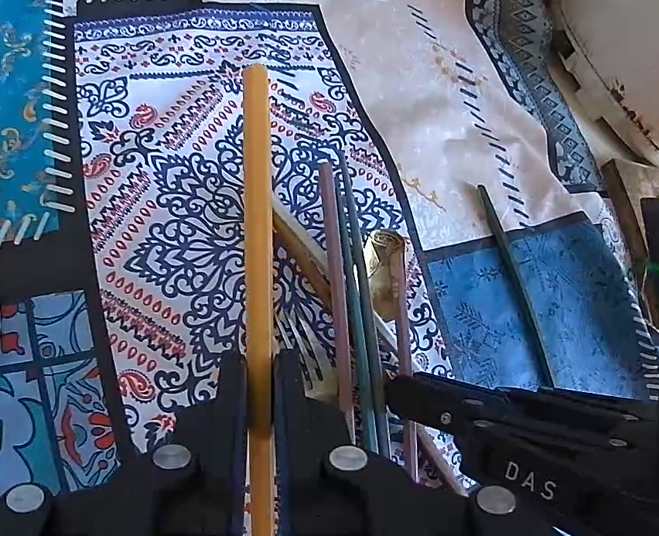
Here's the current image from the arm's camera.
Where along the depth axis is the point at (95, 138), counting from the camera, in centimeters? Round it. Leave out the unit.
22
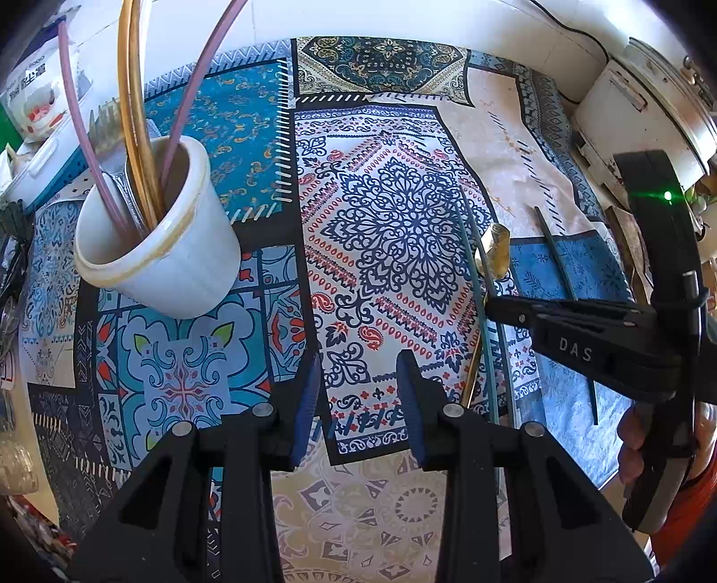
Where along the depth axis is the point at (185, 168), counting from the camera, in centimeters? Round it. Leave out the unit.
11
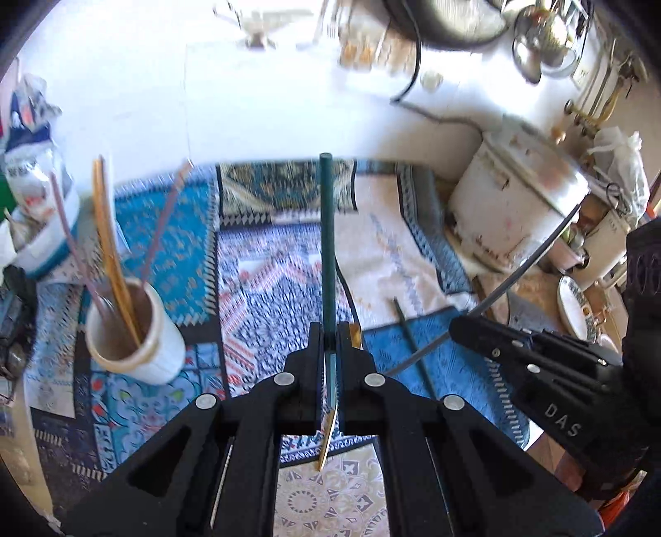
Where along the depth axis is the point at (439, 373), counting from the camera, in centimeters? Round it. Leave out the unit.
30
